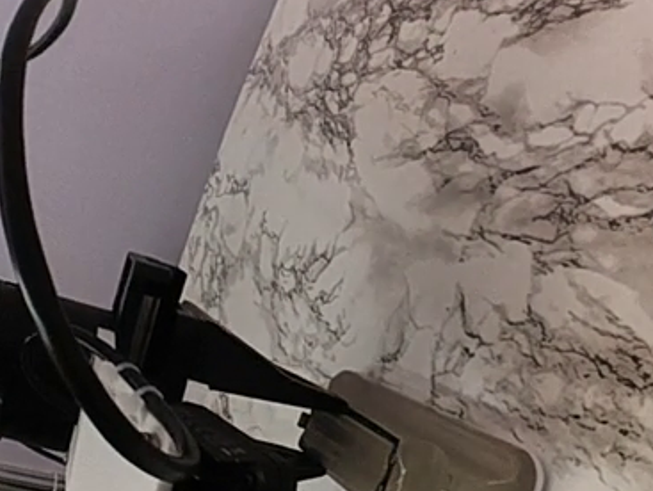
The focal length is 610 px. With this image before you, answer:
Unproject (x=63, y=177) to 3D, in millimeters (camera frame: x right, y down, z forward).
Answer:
(-328, -90, 718)

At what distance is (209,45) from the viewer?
743 mm

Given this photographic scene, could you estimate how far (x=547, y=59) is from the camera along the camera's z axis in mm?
237

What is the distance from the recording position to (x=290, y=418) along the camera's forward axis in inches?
13.78

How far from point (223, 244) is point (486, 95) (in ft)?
1.177

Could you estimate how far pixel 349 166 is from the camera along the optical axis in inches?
14.84

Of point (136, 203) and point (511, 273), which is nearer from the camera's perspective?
point (511, 273)

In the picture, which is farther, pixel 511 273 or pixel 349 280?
pixel 349 280

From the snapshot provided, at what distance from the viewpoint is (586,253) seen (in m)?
0.192

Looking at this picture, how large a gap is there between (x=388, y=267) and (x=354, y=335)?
40mm

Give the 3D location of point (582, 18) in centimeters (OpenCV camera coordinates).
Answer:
(10.2, -9.4, 22.3)

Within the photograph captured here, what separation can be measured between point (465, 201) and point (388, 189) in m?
0.070

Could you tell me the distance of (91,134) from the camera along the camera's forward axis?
719mm

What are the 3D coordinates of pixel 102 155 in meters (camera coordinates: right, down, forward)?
(-0.279, -0.115, 0.730)

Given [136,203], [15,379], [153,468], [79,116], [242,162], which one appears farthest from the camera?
[136,203]

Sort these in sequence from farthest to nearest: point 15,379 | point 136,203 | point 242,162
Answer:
1. point 136,203
2. point 242,162
3. point 15,379

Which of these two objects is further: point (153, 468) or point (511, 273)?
point (511, 273)

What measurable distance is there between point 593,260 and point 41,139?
68.6 cm

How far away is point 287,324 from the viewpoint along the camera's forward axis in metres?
0.392

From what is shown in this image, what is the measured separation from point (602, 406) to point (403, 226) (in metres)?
0.151

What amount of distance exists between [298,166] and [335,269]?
13.1 centimetres

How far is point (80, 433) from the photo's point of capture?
163 millimetres

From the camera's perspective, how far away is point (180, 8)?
72.0cm
